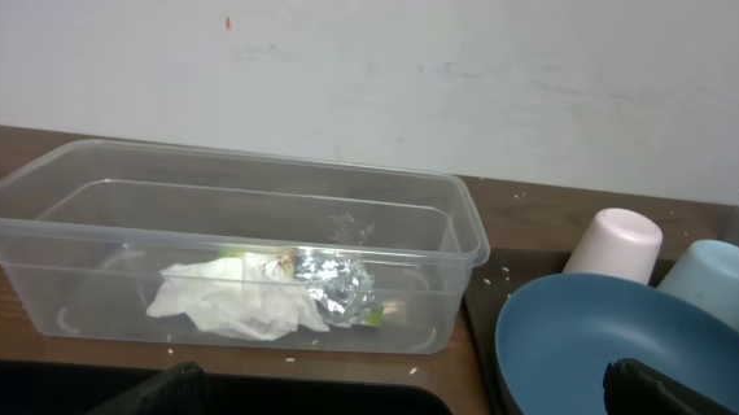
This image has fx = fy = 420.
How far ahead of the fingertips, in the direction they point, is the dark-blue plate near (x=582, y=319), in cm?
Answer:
Roughly 20.8 centimeters.
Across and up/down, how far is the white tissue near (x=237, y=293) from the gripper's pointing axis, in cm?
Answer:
Left by 10.9 centimeters; down by 8.0 centimeters.
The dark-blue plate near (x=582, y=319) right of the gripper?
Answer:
Yes.
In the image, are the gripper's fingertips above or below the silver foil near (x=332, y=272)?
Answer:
Below.
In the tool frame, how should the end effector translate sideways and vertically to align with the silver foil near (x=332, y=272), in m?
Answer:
Left by 0.047 meters; down by 0.065 meters.
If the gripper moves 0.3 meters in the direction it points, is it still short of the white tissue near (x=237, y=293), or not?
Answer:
No.
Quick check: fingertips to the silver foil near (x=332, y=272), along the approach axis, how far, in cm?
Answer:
Roughly 15.4 centimeters.
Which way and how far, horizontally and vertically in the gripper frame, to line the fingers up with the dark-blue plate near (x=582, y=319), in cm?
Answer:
Right by 14.3 centimeters; down by 14.2 centimeters.
